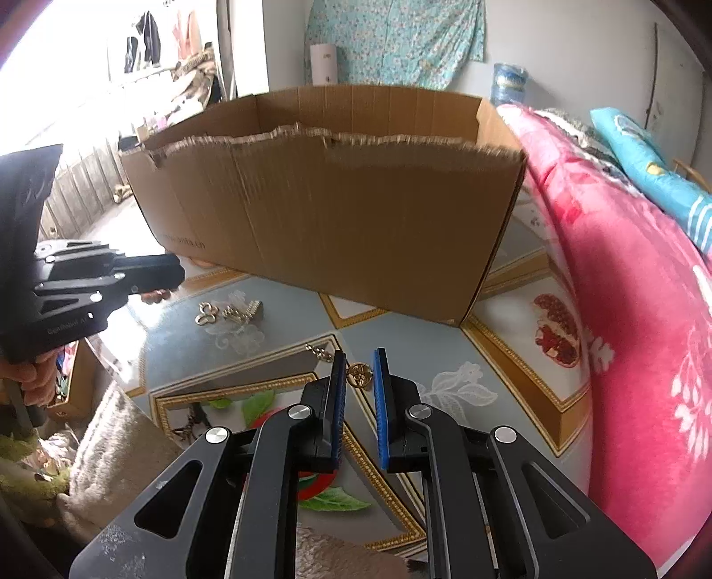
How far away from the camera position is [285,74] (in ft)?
4.828

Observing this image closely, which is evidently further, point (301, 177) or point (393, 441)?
point (301, 177)

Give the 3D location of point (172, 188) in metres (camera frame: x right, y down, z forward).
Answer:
(-0.142, -0.078, 0.155)

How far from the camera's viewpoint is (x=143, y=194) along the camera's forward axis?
0.172 m

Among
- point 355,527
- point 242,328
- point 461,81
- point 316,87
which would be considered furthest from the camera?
point 461,81

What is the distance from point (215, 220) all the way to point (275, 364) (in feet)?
0.355

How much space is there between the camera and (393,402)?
87 mm

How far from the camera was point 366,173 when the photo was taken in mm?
111

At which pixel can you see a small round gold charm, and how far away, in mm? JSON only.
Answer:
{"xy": [360, 375], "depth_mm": 150}

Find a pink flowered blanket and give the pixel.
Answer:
[646, 312]

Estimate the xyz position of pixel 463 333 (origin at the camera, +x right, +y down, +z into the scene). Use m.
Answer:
(0.064, 0.026, 0.167)

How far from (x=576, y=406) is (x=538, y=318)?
0.232 feet

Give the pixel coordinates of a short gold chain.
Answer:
(319,352)

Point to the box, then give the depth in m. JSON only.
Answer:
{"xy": [333, 214], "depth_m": 0.134}

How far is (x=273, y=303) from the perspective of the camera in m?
0.186

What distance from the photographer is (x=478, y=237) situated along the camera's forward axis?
0.386 ft

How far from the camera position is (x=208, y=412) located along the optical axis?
0.130 metres

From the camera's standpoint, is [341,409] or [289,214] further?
[289,214]

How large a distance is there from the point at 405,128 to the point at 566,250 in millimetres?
251

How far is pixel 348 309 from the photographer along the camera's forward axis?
18.2cm

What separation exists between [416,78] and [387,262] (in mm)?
2194
